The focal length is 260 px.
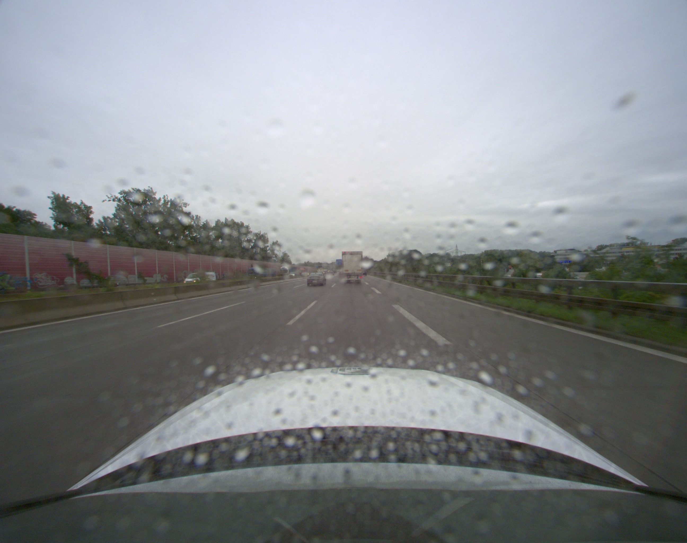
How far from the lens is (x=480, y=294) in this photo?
13028 mm

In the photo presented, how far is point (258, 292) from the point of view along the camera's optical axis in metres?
20.3

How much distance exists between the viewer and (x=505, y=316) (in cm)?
820

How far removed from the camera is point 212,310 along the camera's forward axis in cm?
1089

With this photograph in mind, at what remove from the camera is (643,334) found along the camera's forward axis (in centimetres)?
525

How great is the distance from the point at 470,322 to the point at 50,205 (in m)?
101

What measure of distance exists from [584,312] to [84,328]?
1446 cm

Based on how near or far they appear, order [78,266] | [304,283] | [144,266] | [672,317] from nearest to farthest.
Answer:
[672,317] → [304,283] → [78,266] → [144,266]

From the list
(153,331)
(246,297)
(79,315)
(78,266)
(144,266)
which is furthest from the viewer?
(144,266)

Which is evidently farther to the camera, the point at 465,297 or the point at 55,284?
the point at 55,284

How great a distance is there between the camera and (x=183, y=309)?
11367 mm

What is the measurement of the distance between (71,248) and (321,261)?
28.1m

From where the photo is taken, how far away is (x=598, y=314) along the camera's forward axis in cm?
672

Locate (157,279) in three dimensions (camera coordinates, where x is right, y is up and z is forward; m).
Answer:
(-30.65, -1.51, 41.35)

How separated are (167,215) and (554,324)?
89094 mm

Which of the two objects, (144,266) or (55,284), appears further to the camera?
(144,266)

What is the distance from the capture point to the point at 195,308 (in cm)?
1170

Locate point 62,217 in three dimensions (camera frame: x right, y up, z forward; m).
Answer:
(-76.35, 13.97, 68.58)

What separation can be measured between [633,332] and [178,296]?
19190 mm

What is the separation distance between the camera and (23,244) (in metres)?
24.9

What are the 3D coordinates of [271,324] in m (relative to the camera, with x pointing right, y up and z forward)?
(-2.28, -1.61, 7.66)

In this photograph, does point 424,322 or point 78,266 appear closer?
point 424,322

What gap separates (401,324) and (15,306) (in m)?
12.0
